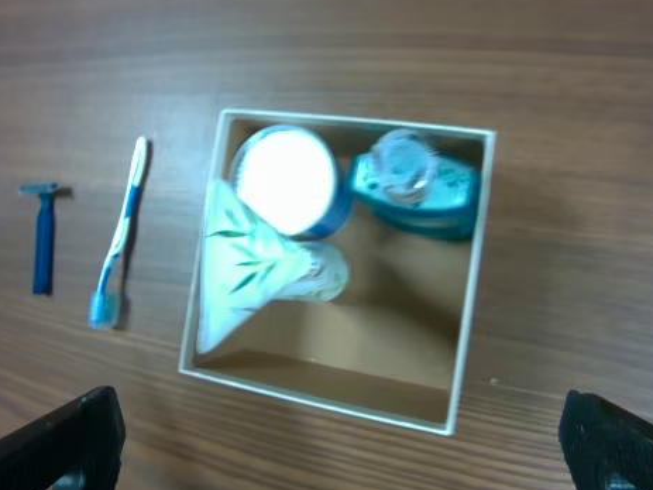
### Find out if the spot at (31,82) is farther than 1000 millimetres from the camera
Nope.

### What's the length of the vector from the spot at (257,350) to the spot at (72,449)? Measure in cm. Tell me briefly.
Between the spot at (257,350) and the spot at (72,449), the distance is 33.6 centimetres.

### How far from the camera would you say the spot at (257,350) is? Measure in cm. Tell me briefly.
Relative to the camera, the spot at (257,350) sits at a depth of 41.0 centimetres.

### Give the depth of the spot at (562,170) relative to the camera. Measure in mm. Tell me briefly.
The spot at (562,170) lies at roughly 352 millimetres from the camera.

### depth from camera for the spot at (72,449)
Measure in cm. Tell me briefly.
Looking through the camera, the spot at (72,449) is about 7.9 centimetres away.

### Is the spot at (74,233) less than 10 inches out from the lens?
Nope.

